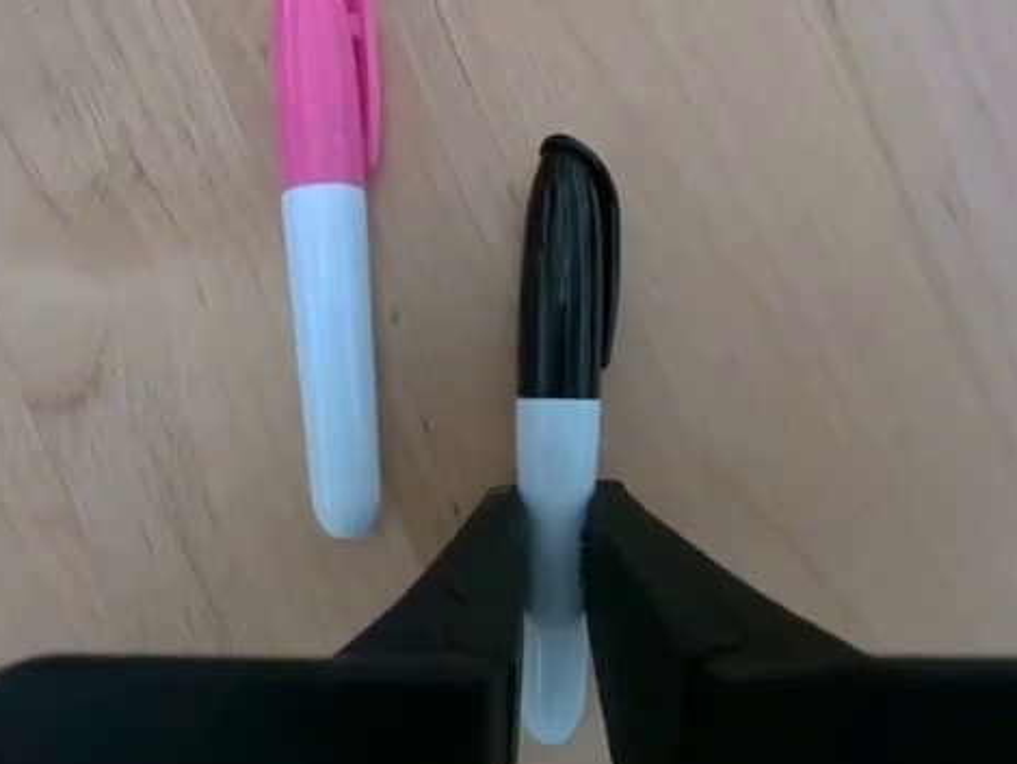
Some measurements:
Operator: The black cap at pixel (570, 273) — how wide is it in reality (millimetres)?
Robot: 11
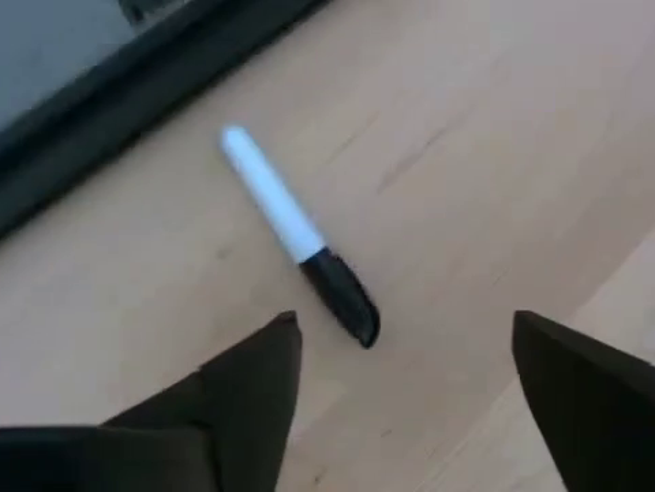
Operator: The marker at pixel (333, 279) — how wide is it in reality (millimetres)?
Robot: 12
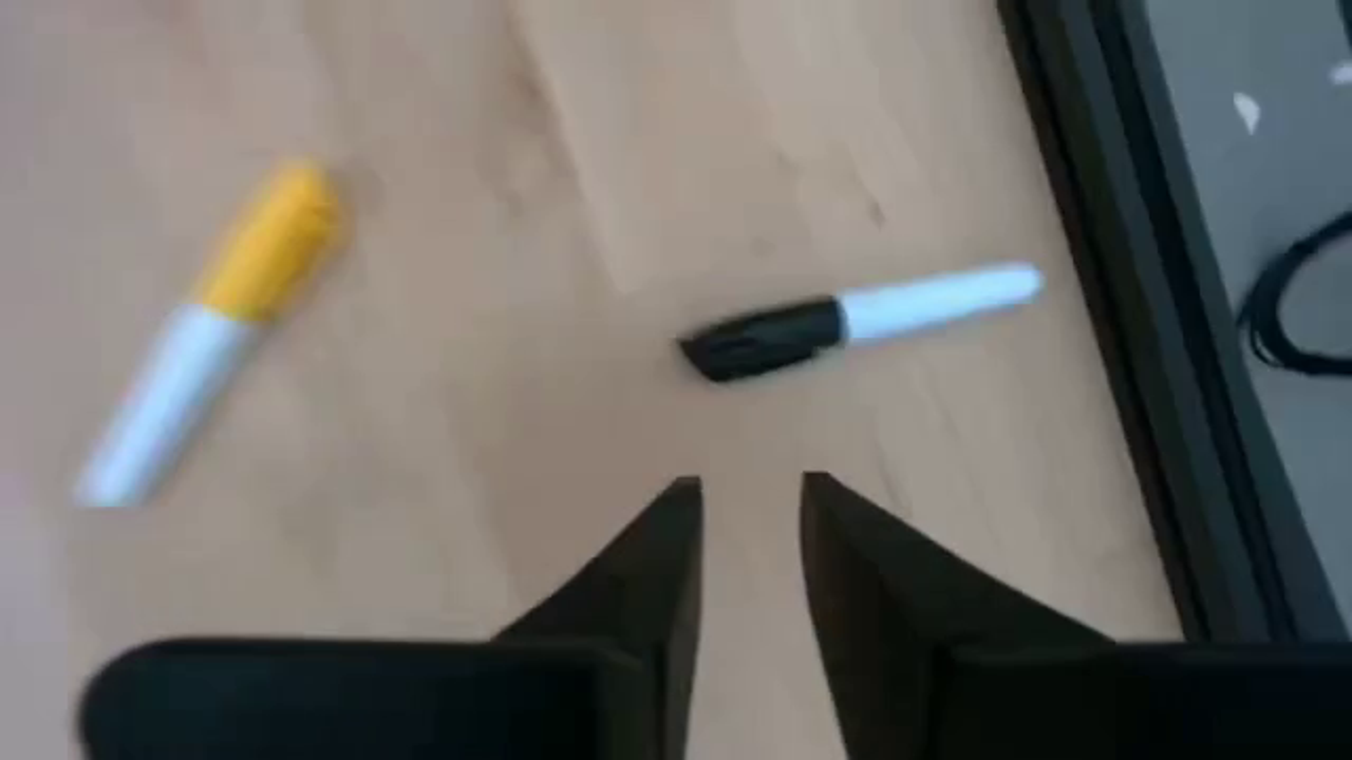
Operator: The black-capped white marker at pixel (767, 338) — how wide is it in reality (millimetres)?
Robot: 13
